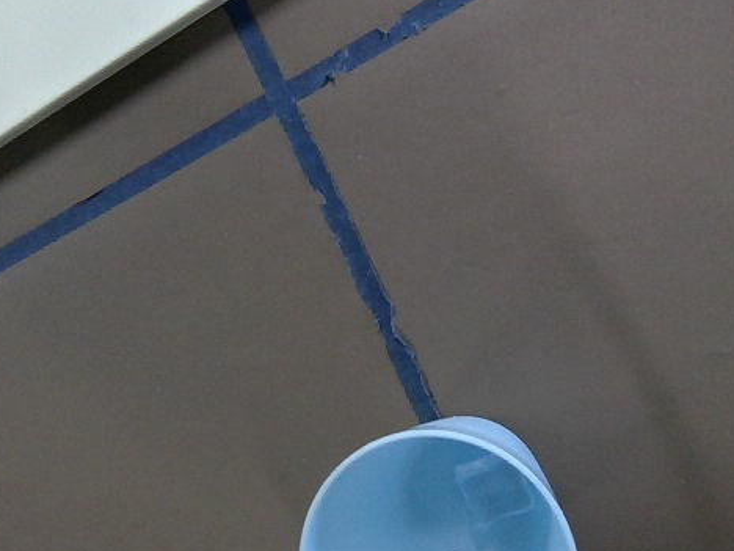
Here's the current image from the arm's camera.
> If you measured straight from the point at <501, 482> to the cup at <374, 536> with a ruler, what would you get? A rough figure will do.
Around 53 mm, point to point.
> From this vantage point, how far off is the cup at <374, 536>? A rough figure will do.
Estimated at 238 mm.
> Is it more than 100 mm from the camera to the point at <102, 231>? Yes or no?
yes
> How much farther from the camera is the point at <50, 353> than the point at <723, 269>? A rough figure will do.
The gap is 70 mm.
